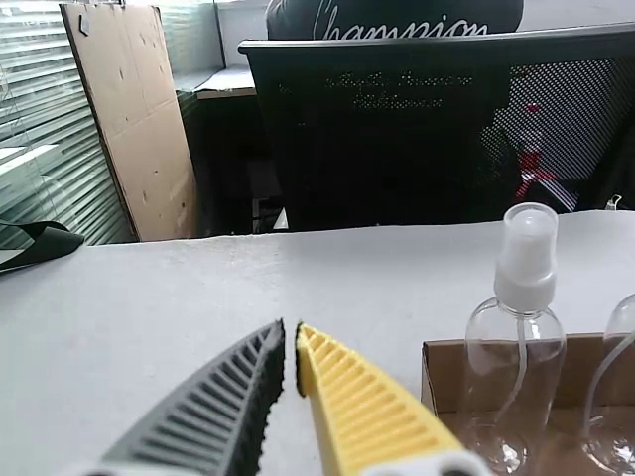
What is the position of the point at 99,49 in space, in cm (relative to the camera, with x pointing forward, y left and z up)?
(125.8, 60.5, 53.6)

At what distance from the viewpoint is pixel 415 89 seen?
0.58m

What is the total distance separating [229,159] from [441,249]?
6.061 feet

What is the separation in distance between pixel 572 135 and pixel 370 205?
301mm

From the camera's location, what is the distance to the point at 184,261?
1.720ft

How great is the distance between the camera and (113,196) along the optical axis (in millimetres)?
1372

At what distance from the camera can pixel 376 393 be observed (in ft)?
0.35

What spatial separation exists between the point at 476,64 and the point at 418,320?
343mm

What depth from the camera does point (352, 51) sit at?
550 millimetres

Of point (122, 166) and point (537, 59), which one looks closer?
point (537, 59)

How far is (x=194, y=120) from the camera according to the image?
1.99 metres

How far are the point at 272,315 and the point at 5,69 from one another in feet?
3.10

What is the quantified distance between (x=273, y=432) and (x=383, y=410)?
253 mm

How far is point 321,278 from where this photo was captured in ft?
1.57

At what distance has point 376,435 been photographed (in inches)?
3.64

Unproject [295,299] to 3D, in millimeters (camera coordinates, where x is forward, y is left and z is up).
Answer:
(446, 20, -59)

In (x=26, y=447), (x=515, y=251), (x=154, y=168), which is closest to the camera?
(x=515, y=251)

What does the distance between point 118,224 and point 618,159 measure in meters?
1.30

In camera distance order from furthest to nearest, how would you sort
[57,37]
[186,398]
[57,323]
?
1. [57,37]
2. [57,323]
3. [186,398]

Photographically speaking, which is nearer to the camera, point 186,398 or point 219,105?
point 186,398

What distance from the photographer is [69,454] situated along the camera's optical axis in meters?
0.31

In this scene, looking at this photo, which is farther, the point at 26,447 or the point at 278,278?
the point at 278,278

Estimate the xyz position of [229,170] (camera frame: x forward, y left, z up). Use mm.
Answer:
(2248, 432, 354)
